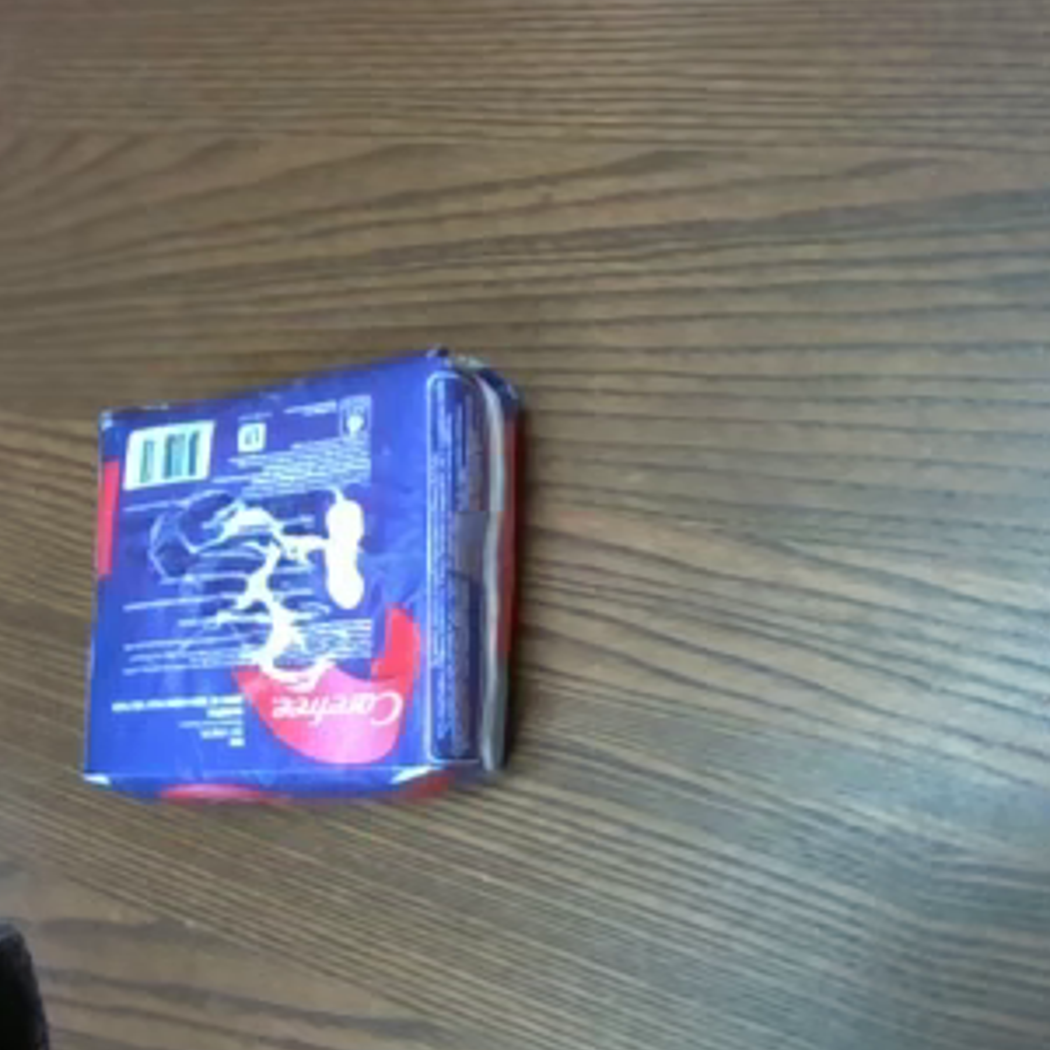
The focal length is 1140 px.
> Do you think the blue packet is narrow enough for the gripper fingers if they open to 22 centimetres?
Yes.
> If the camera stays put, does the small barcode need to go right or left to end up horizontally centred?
Right.
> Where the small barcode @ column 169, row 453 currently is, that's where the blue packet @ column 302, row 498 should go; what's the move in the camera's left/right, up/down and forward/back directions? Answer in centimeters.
4.6 centimetres to the left, 1.5 centimetres up, 2.3 centimetres forward.
